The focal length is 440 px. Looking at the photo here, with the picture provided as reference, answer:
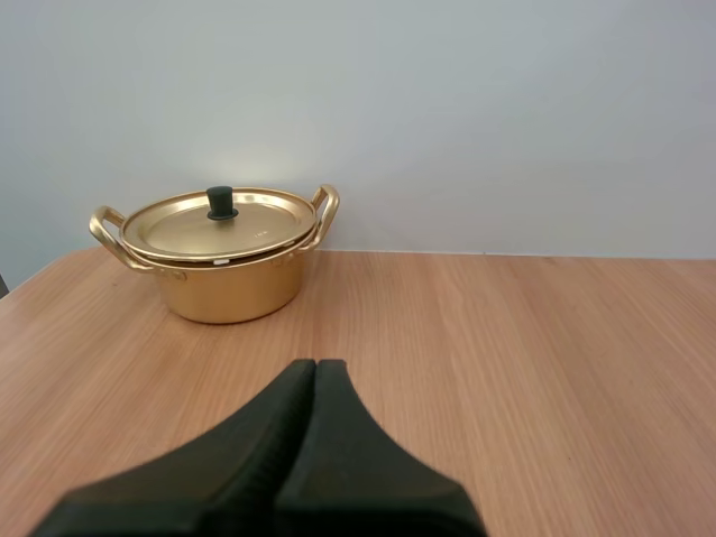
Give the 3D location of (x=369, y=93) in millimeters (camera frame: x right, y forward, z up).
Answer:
(12, 424, 171)

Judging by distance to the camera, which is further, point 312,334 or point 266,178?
point 266,178

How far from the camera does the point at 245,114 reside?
0.440 m

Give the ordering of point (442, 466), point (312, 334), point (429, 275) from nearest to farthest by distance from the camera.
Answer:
point (442, 466) → point (312, 334) → point (429, 275)

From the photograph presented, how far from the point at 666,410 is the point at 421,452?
0.577 feet

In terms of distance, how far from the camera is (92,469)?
261 mm

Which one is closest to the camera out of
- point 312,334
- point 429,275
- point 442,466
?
point 442,466

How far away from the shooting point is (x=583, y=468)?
0.845ft

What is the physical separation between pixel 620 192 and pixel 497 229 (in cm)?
13.5

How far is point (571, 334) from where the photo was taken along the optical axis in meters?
0.369

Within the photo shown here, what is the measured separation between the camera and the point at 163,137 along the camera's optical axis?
17.96 inches

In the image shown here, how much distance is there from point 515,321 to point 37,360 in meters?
0.397

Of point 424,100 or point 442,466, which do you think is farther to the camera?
point 424,100

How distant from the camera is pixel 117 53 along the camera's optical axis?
41.4 centimetres

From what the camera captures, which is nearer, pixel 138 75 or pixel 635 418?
pixel 635 418

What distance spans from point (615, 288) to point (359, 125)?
307 millimetres

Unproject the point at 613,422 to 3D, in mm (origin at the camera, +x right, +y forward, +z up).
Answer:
(171, 287, -103)

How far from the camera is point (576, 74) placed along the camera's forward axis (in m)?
0.407

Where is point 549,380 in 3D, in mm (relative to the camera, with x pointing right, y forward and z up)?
(143, 322, -84)

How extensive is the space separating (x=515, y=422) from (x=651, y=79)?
35.5 cm

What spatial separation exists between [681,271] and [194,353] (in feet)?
1.635

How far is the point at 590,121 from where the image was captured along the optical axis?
0.429 m

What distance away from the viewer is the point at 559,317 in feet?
1.281
